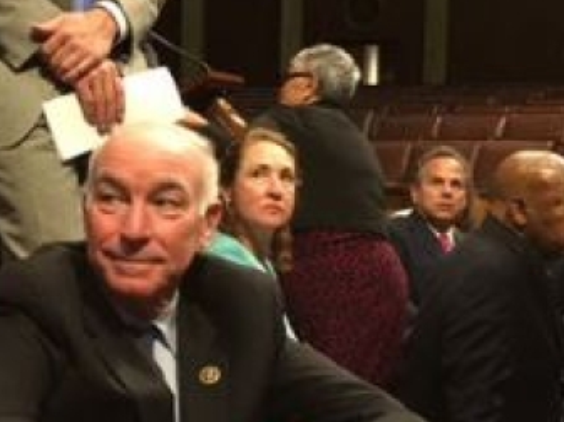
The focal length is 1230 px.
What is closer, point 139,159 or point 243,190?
point 139,159

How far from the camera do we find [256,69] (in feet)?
40.4

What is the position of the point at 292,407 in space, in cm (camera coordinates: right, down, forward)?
(1, 23, 146)

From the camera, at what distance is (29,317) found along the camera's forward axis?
4.36ft

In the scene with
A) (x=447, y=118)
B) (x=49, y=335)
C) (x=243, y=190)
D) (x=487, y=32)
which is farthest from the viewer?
(x=487, y=32)

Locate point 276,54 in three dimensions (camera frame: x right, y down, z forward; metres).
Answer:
(-0.05, -1.53, 12.22)

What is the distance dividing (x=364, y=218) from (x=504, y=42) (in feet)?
30.5

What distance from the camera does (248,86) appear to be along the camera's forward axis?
1205 centimetres

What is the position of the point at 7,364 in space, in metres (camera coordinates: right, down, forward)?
(-0.29, 0.16, 1.29)

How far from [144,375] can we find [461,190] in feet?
7.39

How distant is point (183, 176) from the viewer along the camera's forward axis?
1.38 meters

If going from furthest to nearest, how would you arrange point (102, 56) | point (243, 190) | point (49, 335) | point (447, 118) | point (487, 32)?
point (487, 32), point (447, 118), point (243, 190), point (102, 56), point (49, 335)

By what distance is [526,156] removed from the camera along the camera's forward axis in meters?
2.38

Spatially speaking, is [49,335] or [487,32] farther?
[487,32]

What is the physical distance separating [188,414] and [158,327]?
104 mm

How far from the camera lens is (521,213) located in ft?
7.88

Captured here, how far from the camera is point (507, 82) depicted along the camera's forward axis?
1168 cm

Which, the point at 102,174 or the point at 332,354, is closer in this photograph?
the point at 102,174

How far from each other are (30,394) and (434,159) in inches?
91.5

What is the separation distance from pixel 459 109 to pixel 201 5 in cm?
528

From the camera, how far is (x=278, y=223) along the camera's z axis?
244cm

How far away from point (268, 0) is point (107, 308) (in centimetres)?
1095

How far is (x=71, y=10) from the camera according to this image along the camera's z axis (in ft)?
5.86
